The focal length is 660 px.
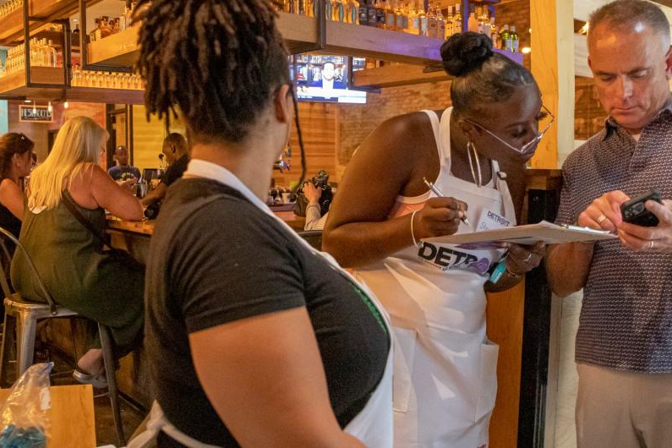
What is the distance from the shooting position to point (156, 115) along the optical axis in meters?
1.09

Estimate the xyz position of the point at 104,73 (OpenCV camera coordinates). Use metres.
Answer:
(-2.20, -1.42, 6.07)

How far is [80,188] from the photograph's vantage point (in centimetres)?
330

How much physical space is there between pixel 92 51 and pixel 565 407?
145 inches

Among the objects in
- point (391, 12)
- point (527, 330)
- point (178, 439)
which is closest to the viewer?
point (178, 439)

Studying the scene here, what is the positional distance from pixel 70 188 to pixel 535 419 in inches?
96.5

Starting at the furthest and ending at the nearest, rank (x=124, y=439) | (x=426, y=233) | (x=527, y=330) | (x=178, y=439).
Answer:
(x=124, y=439), (x=527, y=330), (x=426, y=233), (x=178, y=439)

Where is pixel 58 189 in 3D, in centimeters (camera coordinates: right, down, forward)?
(-142, -18, 329)

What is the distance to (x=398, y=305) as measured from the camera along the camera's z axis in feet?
5.84

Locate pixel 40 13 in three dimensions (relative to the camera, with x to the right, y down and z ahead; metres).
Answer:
(-2.62, -1.87, 5.63)

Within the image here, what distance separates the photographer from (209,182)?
0.93m

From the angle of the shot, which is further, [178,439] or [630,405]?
[630,405]

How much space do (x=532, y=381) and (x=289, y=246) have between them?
54.7 inches

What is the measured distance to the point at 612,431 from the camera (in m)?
1.78

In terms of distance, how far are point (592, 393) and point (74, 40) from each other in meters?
6.92

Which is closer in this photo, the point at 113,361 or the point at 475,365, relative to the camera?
the point at 475,365

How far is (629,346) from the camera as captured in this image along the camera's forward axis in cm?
172

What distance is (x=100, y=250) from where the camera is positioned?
3379 millimetres

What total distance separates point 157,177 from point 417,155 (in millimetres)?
5129

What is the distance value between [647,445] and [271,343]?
134cm

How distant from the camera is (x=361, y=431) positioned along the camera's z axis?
1.01m

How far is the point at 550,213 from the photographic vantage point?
2.05 m

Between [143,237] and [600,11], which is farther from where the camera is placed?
[143,237]
